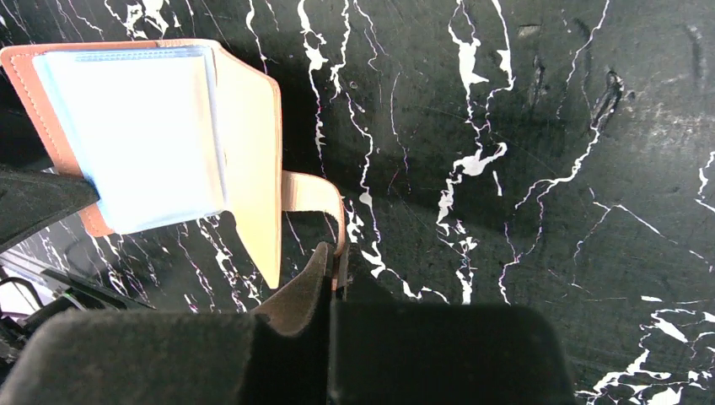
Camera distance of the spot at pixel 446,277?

~184 mm.

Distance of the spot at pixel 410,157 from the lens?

~160 mm.

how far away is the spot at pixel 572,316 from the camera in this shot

~162 mm.

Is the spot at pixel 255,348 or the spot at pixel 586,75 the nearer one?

The spot at pixel 255,348.

